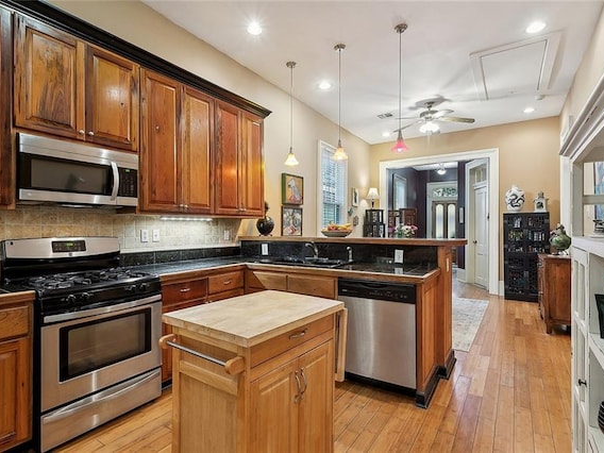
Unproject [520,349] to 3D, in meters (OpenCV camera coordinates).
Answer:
(2.25, 1.27, 3.60)

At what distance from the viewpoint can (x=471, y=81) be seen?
4688mm

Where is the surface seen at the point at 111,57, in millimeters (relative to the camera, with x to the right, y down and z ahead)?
(-1434, -1263, 2470)

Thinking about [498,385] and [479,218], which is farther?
[479,218]

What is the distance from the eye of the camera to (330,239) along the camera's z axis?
3338 millimetres

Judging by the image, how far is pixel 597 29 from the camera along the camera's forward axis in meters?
3.44

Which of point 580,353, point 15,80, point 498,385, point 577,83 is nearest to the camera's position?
point 580,353

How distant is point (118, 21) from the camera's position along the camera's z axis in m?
2.82

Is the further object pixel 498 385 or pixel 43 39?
pixel 498 385

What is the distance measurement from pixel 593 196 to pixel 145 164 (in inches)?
113

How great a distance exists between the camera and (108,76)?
2456 mm

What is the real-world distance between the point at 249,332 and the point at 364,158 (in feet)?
22.6

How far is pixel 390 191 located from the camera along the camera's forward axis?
8029mm

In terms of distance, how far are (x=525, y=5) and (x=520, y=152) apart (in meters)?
3.76

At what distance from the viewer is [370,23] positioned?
133 inches

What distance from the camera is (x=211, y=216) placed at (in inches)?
132

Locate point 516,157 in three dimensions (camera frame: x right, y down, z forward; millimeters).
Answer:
(3884, -1247, 6333)

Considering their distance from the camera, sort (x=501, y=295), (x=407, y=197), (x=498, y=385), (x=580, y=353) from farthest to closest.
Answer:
(x=407, y=197)
(x=501, y=295)
(x=498, y=385)
(x=580, y=353)

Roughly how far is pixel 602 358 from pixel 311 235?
4.44 meters

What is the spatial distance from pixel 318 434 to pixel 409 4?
345 cm

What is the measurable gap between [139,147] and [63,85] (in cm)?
63

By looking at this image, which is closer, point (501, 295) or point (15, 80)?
point (15, 80)

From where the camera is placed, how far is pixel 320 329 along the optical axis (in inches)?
62.5
